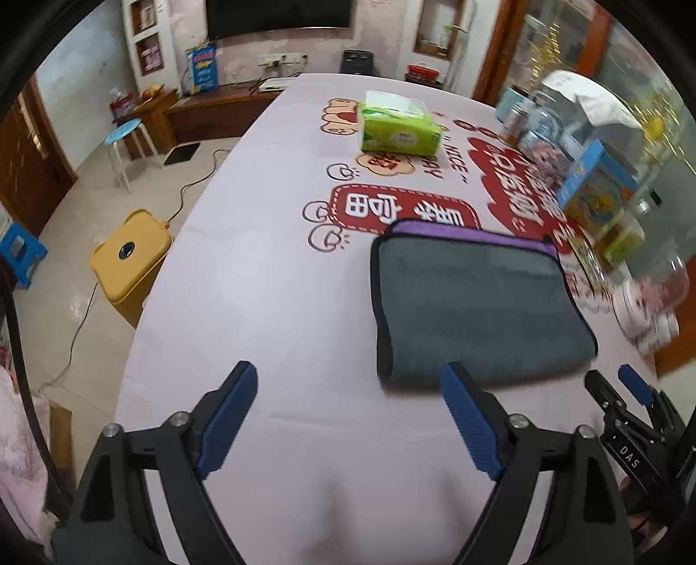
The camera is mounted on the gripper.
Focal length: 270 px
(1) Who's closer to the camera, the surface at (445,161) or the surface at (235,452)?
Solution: surface at (235,452)
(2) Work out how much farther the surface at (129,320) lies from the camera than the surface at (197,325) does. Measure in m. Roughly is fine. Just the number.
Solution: 0.42
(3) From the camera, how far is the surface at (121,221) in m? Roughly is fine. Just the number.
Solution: 1.27
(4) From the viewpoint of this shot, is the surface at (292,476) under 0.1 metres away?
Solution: no
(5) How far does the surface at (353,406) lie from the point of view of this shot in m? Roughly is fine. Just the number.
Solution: 0.22
